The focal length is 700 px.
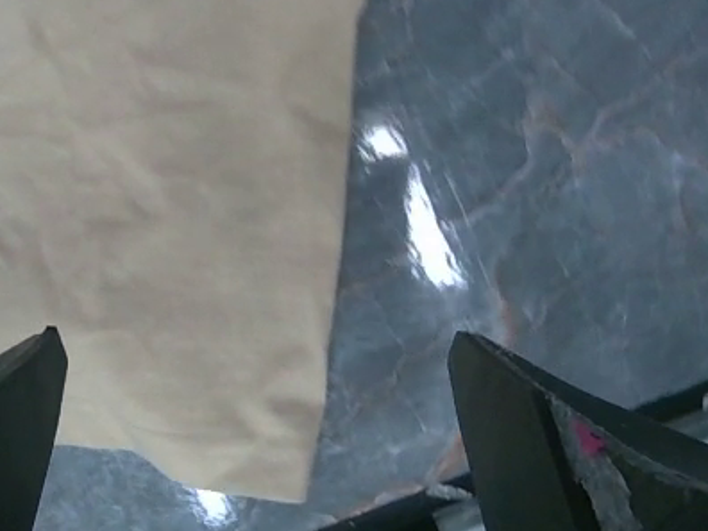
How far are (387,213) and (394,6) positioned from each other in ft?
0.225

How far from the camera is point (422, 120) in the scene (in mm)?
239

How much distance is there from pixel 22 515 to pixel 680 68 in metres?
0.233

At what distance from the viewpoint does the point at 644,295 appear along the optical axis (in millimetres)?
256

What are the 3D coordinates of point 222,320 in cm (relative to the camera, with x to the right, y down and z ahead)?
(-4.7, 2.0, 24.7)

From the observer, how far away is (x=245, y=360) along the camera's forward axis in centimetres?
25.0

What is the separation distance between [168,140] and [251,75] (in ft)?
0.117

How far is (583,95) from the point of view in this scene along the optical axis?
0.241 m

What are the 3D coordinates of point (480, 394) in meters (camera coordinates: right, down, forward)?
(0.023, 0.024, 0.136)

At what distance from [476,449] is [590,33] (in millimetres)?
159

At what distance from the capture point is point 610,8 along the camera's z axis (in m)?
0.236

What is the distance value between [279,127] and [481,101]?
0.223 ft

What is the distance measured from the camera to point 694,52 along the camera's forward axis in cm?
24.1

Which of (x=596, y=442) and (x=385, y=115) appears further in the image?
(x=385, y=115)

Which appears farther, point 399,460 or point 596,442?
point 399,460

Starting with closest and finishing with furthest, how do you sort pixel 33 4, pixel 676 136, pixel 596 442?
pixel 596 442, pixel 33 4, pixel 676 136

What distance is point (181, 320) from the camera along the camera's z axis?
0.805 feet

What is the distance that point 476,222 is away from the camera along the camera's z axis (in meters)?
0.247

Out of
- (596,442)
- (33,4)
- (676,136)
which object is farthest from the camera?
(676,136)

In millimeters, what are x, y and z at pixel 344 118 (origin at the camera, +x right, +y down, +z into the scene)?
(-4, -49, 235)

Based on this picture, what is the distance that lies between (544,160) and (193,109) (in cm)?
12.0

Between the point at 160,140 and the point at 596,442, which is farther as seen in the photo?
the point at 160,140

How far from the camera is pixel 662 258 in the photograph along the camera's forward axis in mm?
254
